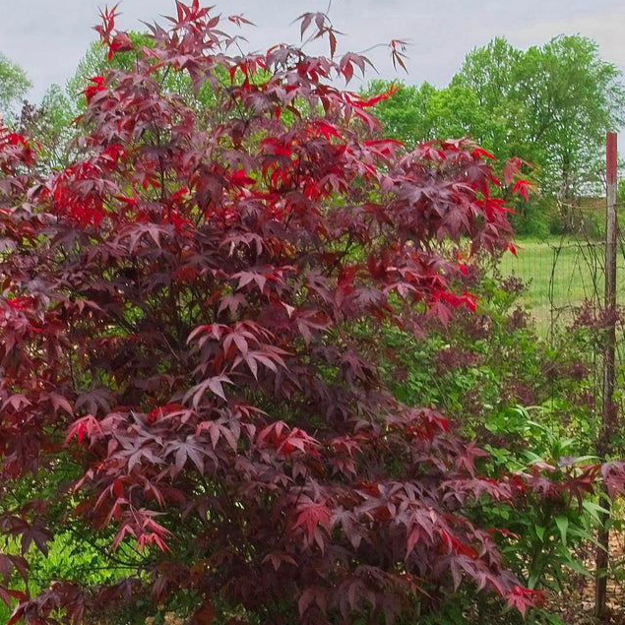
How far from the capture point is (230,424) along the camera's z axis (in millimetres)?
2695

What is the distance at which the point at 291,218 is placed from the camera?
317cm

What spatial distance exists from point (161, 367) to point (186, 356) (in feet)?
0.82

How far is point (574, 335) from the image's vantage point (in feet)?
16.1

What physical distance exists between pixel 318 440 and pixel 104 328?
2.57 ft

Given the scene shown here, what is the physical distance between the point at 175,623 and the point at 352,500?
2072 mm

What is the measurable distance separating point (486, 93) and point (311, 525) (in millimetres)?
50898

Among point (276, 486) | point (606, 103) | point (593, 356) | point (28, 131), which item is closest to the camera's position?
point (276, 486)

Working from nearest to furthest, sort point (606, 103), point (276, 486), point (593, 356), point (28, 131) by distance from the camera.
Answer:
point (276, 486) → point (28, 131) → point (593, 356) → point (606, 103)

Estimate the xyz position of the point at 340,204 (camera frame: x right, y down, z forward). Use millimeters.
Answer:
(90, -361, 3468)

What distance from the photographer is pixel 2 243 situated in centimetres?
295

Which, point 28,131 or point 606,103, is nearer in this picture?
point 28,131

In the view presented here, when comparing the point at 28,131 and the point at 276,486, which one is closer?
the point at 276,486

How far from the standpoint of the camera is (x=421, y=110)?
155 feet

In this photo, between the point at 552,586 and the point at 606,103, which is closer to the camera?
the point at 552,586

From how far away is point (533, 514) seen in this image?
4023 mm

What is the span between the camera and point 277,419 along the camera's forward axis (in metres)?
3.23

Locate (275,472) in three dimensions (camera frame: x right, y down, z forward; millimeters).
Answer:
(-105, 453, 2855)

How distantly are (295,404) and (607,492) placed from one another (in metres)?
1.22

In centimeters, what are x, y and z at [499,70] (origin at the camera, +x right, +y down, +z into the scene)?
(914, -1184, 5192)

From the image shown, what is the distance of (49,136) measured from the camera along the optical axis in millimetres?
3511

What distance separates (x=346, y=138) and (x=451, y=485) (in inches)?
45.4

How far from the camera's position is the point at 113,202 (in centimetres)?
328
